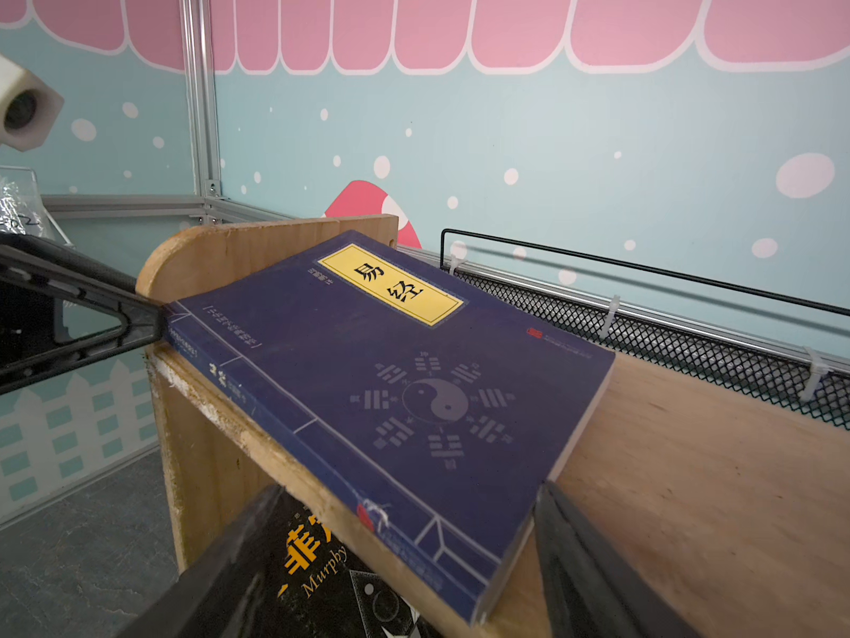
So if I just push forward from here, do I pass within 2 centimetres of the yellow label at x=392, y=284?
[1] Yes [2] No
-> [1] Yes
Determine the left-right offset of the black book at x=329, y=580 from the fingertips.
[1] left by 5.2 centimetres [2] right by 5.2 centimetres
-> [1] left by 5.2 centimetres
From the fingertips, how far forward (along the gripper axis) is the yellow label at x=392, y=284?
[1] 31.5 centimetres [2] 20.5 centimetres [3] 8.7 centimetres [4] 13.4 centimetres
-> [4] 13.4 centimetres
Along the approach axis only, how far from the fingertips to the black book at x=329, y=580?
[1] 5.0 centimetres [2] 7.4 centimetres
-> [2] 7.4 centimetres
